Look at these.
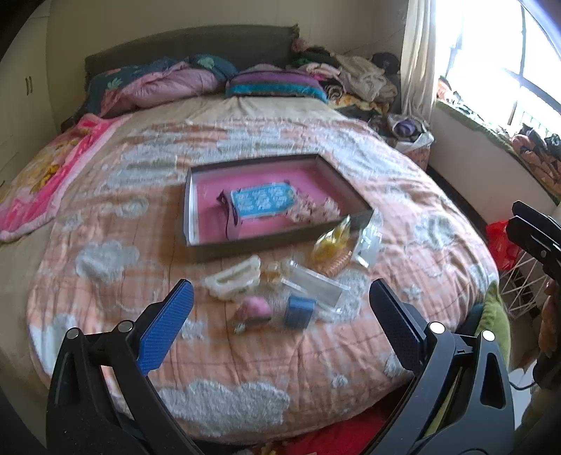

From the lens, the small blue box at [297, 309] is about 22.3 cm away.
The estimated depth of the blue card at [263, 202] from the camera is 39.3 cm.
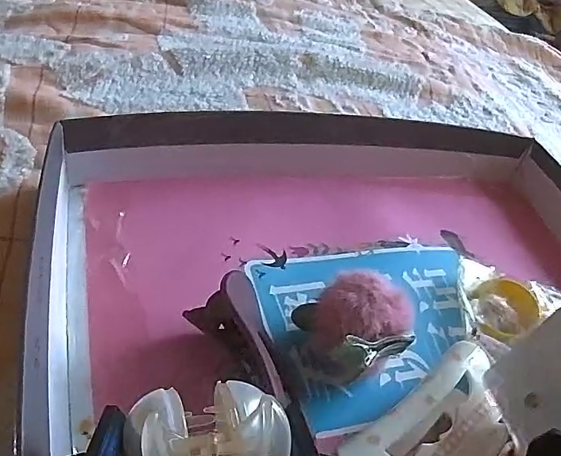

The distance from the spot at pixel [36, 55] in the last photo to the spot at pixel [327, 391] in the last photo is 31.7 cm.
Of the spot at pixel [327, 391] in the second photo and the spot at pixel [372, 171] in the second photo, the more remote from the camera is the spot at pixel [372, 171] in the second photo.
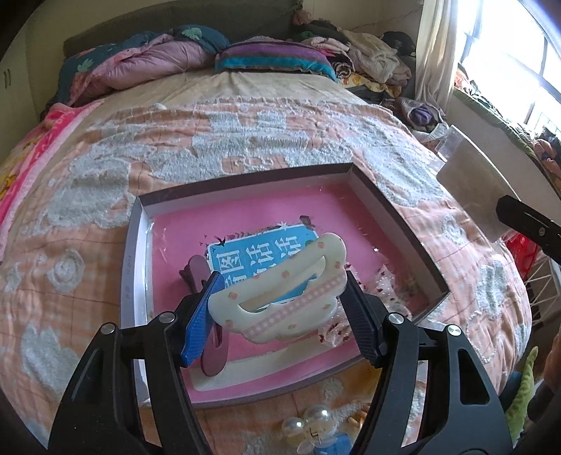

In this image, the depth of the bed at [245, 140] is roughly 37.1 cm.
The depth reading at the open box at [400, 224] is 23.6 cm.
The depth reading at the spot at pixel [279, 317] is 9.0 cm.
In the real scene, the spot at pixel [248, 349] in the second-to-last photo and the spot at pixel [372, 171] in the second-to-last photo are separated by 15.6 cm, point to point.
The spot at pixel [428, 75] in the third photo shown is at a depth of 108.1 cm.
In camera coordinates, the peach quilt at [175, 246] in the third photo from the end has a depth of 30.6 cm.
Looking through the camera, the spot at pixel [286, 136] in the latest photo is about 40.6 cm away.
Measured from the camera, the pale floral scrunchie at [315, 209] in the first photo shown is 34.5 cm away.
